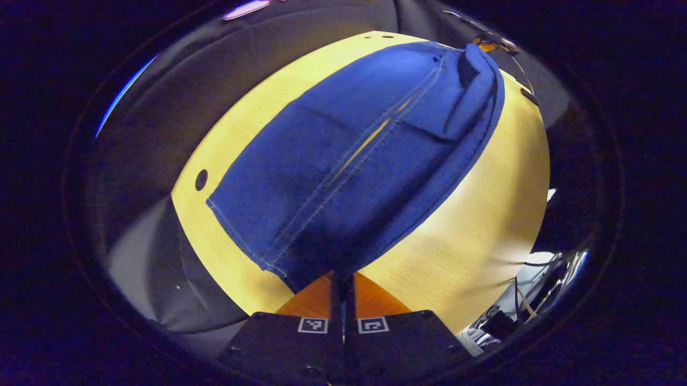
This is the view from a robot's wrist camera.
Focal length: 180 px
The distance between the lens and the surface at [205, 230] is 20.7 cm.
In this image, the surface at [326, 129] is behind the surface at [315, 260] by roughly 3.0 cm.
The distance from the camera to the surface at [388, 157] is 16.9 cm.
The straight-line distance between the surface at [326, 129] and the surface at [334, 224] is 12.6 cm.
